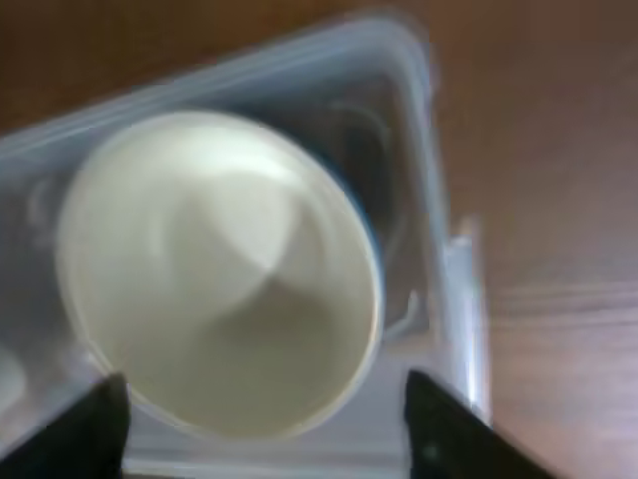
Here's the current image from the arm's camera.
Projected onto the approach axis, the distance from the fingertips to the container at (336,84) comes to 18.5 centimeters.
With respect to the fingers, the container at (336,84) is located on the right.
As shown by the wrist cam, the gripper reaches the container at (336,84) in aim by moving up.
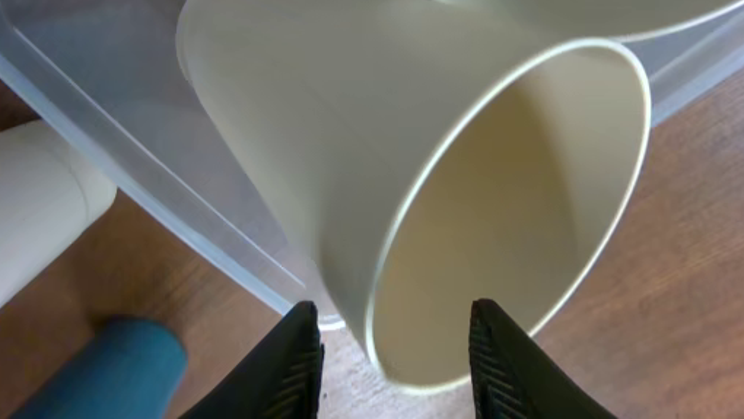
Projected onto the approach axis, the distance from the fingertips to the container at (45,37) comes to 11.2 centimeters.
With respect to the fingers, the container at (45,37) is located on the left.
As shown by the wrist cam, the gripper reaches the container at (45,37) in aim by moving up.
